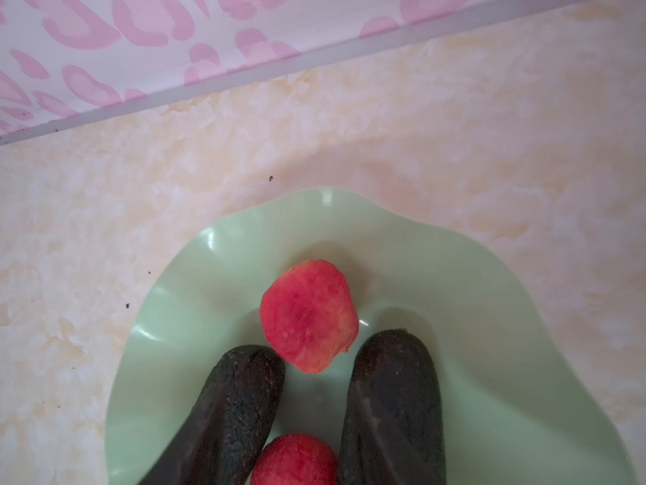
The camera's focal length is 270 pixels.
Left or right: where is the mint fruit bowl @ x=193, y=294 relative to the jaws?
=> left
How far must you still advance to be level with the mint fruit bowl @ x=193, y=294? Roughly is fine.
=> 7 centimeters
